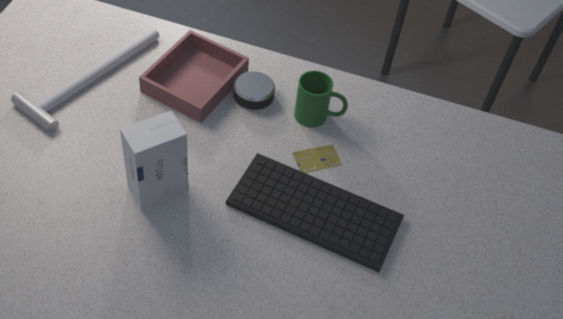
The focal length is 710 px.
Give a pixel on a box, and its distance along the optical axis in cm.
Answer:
(155, 159), 117.8 cm

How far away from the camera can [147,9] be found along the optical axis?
258.5 cm

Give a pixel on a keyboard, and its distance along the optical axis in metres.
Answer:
[316,211], 1.274 metres

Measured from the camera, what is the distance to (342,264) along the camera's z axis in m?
1.230

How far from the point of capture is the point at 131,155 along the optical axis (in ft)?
3.830

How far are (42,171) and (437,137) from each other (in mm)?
772

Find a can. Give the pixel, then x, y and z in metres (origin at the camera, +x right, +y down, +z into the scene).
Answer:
[253,90], at (-0.056, -0.139, 1.425)

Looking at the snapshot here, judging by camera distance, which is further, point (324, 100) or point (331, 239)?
point (324, 100)

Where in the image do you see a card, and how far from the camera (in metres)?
(317, 158), 1.373 metres

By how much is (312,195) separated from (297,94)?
0.214 meters

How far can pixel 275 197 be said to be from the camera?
1.286 m

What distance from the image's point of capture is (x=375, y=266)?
3.994 ft

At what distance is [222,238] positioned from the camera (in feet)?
4.071

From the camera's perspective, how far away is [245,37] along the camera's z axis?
2.537 m

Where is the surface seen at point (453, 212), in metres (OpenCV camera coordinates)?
(0.321, 0.099, 1.321)

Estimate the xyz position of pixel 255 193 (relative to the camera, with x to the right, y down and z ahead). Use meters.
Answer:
(-0.047, 0.061, 1.289)

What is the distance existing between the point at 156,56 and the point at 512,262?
83.0 cm

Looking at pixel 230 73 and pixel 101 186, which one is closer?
pixel 101 186

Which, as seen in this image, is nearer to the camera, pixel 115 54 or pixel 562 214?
pixel 562 214

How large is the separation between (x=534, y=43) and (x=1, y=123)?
6.592ft

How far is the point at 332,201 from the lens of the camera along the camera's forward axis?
129.1 cm
